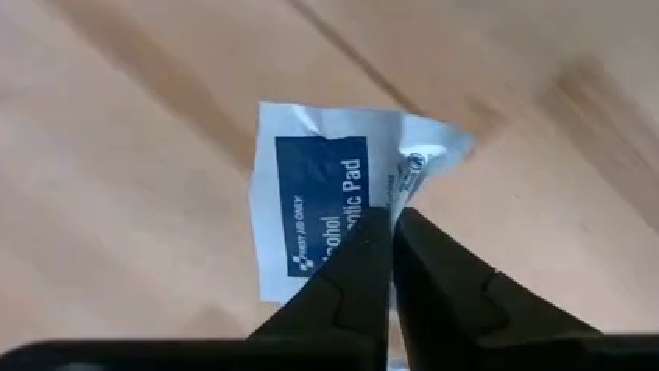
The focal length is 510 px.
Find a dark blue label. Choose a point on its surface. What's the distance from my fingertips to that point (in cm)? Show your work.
Where the fingertips would meet: at (402, 237), depth ≈ 10.9 cm
Dark blue label: at (321, 164), depth ≈ 14.0 cm
Forward = object depth - fingertip depth = 14.0 - 10.9 = 3.1 cm
Right of the fingertips ≈ -1.9 cm
Down from the fingertips ≈ -1.5 cm
Distance = √(forward² + right² + down²) = √(3.1² + (-1.9)² + (-1.5)²) = 3.9 cm
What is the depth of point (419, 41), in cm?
13.0
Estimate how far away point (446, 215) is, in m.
0.148
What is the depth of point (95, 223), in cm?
15.5
